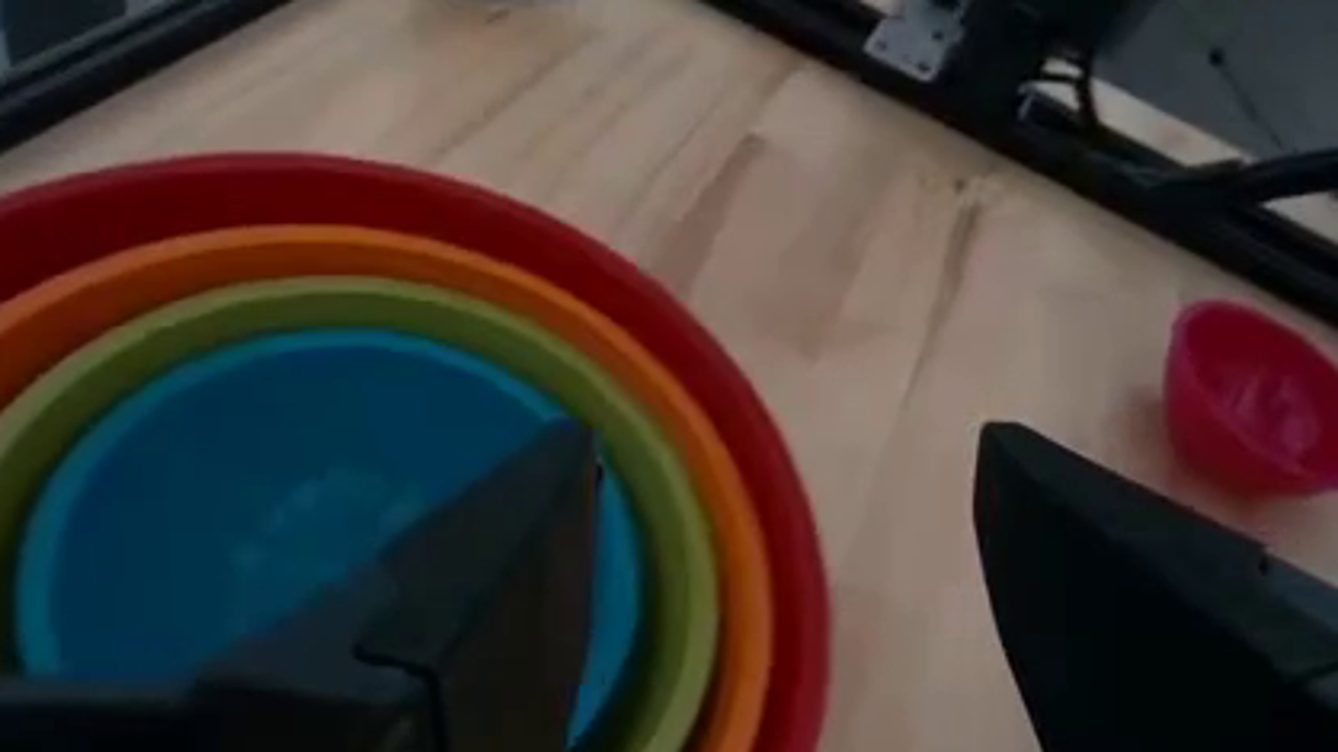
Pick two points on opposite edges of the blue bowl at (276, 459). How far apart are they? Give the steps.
Real span: about 13.2 cm
Edge pixels: (17, 628), (446, 348)
Apparent span = sqrt((446 - 17)^2 + (628 - 348)^2) = 512 px
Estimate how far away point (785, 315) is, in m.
0.512
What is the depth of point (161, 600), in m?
0.265
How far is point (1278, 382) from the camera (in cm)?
54.6
